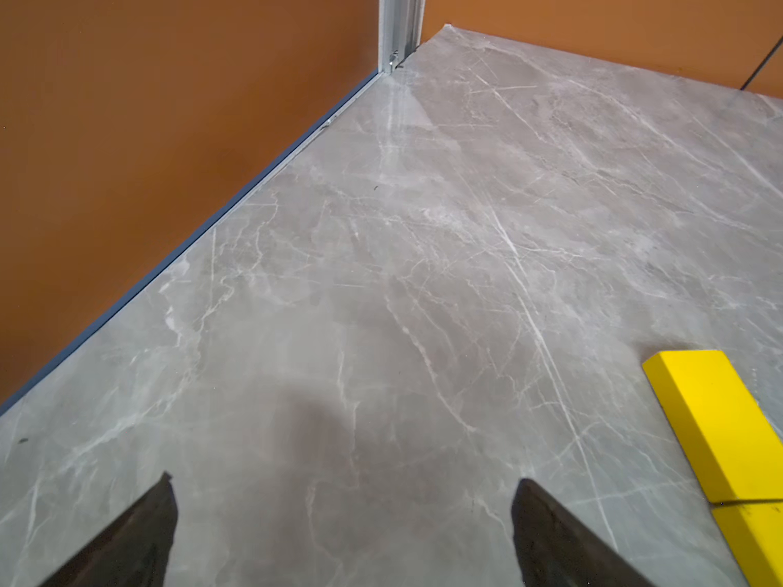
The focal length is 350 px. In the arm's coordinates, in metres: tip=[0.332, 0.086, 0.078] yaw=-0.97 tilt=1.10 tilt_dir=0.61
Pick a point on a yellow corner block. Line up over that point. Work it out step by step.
Yellow corner block: pixel (740, 459)
Going straight down, the gripper lands at: (349, 525)
Error right in the picture ≈ 0.160 m
Error up in the picture ≈ 0.019 m
Picture right, in the arm's axes = (cos(yaw), sin(yaw)) = (cos(-0.97), sin(-0.97)) = (0.565, -0.825)
Picture up, in the arm's axes = (-sin(yaw), cos(yaw)) = (0.825, 0.565)
Move = error right · picture right + error up · picture up = 0.160 · (0.565, -0.825) + 0.019 · (0.825, 0.565) = (0.106, -0.121) m
New position = tip + move = (0.332, 0.086) + (0.106, -0.121) = (0.438, -0.035) m
Distance to move = √(0.106² + (-0.121)²) = 0.161 m
Lined up before the move (within 0.02 m)? 0.161 ≥ 0.02, so no
